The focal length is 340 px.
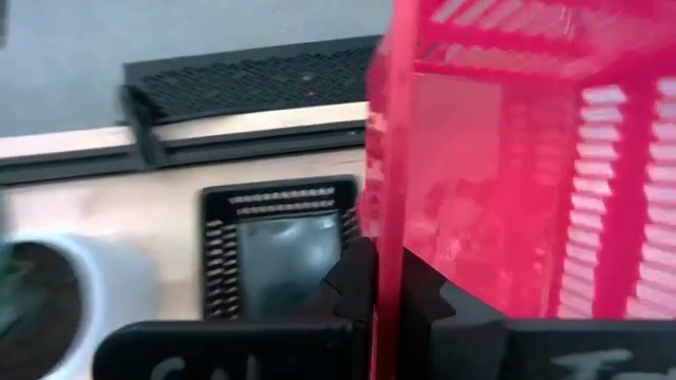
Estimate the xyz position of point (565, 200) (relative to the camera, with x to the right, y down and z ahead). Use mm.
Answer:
(120, 3, 182)

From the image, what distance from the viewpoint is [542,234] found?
0.591ft

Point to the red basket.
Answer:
[382,228]

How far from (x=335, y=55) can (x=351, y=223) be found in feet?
1.53

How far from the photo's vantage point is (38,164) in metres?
0.30

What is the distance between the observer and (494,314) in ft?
0.20

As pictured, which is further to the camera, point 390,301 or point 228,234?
point 228,234

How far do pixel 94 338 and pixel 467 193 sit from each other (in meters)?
0.25

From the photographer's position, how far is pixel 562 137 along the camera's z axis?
180 millimetres

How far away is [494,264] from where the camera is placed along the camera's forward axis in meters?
0.17

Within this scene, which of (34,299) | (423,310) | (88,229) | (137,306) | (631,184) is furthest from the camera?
(88,229)

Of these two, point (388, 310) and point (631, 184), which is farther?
point (631, 184)

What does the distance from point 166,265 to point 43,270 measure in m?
0.08

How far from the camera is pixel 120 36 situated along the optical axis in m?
1.09

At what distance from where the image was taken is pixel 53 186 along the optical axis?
0.30 m

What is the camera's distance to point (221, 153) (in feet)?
0.98

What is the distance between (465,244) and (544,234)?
47 mm

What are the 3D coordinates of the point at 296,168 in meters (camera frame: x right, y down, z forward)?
(-0.041, -0.023, 0.311)
